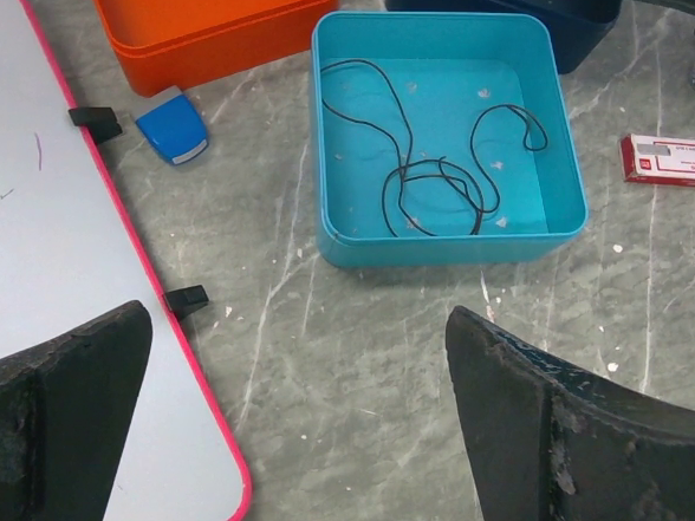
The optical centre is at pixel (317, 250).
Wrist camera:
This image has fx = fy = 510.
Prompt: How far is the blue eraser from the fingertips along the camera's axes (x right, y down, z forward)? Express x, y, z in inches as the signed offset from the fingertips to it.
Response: (-4.1, -4.4, 9.2)

